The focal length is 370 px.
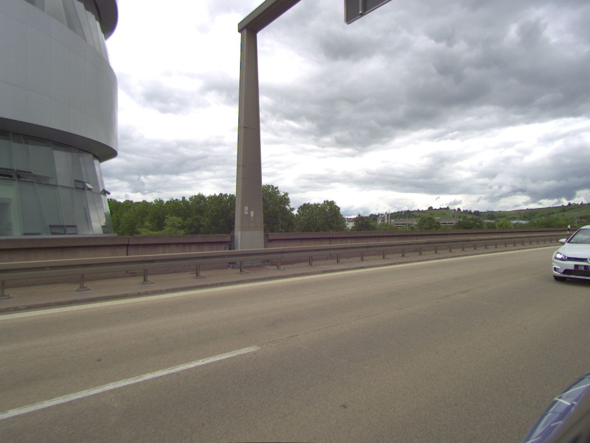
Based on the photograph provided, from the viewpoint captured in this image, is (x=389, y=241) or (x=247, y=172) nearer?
(x=247, y=172)

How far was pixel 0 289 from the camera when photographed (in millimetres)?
6944

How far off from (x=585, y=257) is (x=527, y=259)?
625 cm

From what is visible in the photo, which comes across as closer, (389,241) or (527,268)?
(527,268)

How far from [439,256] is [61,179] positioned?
2688cm

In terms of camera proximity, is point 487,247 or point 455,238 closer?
point 455,238

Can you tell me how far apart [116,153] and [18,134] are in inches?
503

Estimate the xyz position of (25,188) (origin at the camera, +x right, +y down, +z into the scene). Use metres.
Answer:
(-18.32, -2.16, 23.77)

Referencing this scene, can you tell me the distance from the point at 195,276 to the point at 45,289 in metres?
3.17

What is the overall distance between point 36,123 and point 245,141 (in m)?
20.5

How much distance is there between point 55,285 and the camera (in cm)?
752

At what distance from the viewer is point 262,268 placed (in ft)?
35.1

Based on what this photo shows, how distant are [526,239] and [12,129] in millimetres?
35717

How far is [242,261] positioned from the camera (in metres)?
11.0

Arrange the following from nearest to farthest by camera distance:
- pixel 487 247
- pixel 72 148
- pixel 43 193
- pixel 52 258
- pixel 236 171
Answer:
1. pixel 52 258
2. pixel 236 171
3. pixel 487 247
4. pixel 43 193
5. pixel 72 148

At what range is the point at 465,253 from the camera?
664 inches

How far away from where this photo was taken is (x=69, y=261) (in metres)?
6.87

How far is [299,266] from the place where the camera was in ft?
36.9

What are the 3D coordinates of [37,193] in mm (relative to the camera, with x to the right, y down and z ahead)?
(-17985, -1893, 24518)

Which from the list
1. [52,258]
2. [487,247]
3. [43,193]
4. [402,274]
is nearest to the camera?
[52,258]

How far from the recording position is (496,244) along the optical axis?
23.0 m

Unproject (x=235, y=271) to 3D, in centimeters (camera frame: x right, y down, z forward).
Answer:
(-163, 132, 993)

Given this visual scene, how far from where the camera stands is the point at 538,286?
8736mm
